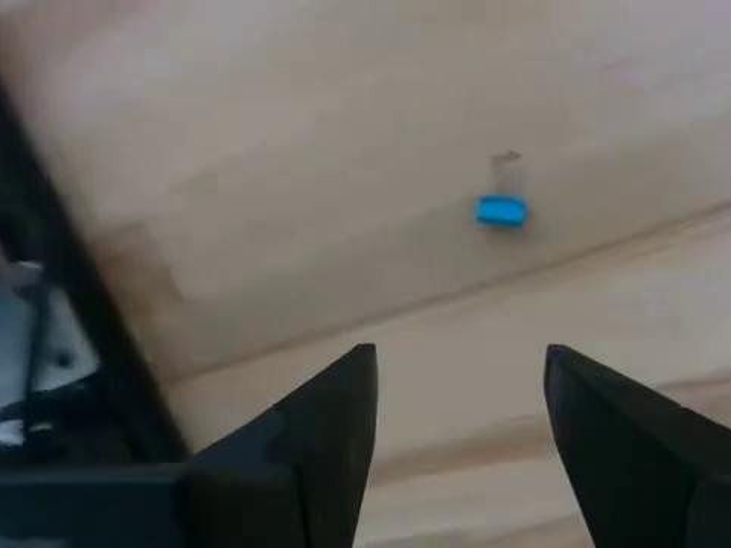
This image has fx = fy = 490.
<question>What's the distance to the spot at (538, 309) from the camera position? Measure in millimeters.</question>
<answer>175 millimeters</answer>
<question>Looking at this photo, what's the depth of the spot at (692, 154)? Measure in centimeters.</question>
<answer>14.8 centimeters</answer>
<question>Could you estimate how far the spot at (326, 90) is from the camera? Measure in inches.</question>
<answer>7.1 inches</answer>
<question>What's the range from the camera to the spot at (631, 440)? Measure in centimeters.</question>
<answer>6.7 centimeters</answer>
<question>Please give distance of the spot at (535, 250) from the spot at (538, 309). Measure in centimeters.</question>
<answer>2.2 centimeters</answer>
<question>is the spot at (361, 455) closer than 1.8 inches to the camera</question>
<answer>no</answer>
